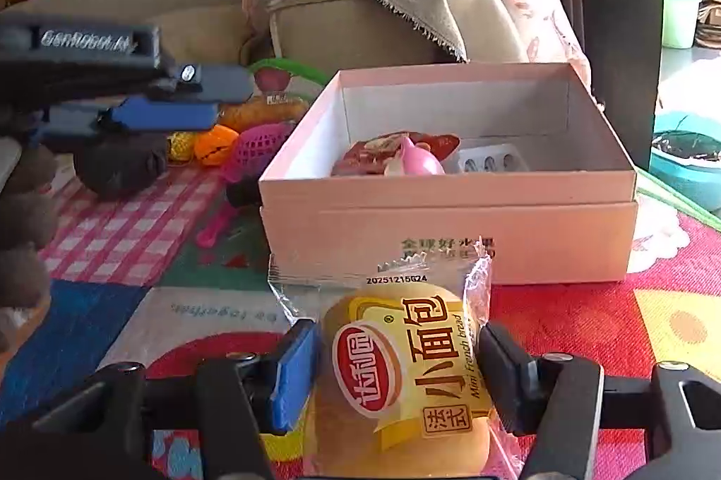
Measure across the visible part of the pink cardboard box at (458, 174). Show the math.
Actual span ≈ 19.5 cm
Edges: (263, 174), (635, 174)
Apparent span = 635 - 263 = 372 px
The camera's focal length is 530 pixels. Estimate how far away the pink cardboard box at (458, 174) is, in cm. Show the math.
Distance = focal length · actual span / apparent span = 530 · 19.5 / 372 = 27.8 cm
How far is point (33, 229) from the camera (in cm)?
17.1
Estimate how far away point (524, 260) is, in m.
0.272
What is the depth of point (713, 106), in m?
1.848
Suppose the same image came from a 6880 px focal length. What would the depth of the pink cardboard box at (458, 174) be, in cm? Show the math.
Distance = focal length · actual span / apparent span = 6880 · 19.5 / 372 = 360.6 cm
